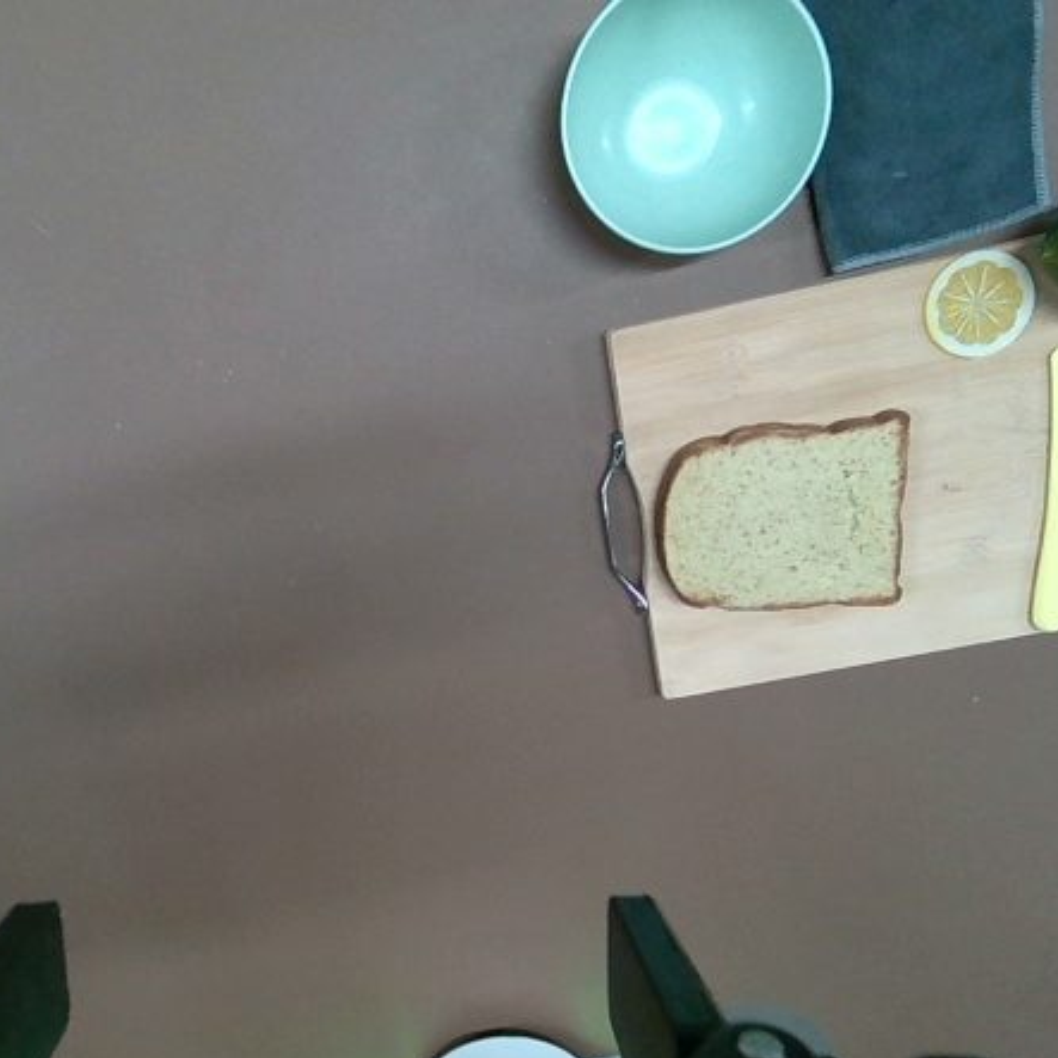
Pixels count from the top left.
[request] To hold on to the slice @ <779, 514> for as long as possible while panning, which way should the camera go, left or right?
[reply] right
[request] In a per-half count of items, which half's total, left or right, does the slice @ <779, 514> add to?
[reply] right
